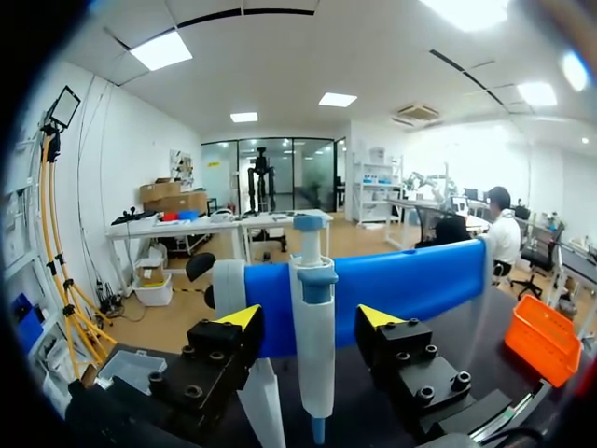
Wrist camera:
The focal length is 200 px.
### How far does the spot at pixel (x=186, y=107) lie from the point of view of this shot? Tell me briefly.
Depth: 8.6 feet.

### Find the distance between the spot at pixel (x=444, y=94) and the camera. Tell me briefly.
Maybe 6.5 feet.

### In terms of distance to the camera, which is greater: the spot at pixel (x=145, y=253) or the spot at pixel (x=354, y=217)? Tell me briefly.
The spot at pixel (x=354, y=217), I'd say.

### Depth to the spot at pixel (x=265, y=94), please. Tell me briefly.
Roughly 9.1 feet from the viewpoint.

### Give the 3D distance separating the spot at pixel (x=326, y=133) and the spot at pixel (x=444, y=94). Tell me briefly.
~12.4 feet

### How far from the camera would you say the spot at pixel (x=337, y=257) is? Tell me briefly.
9.1 feet or so.

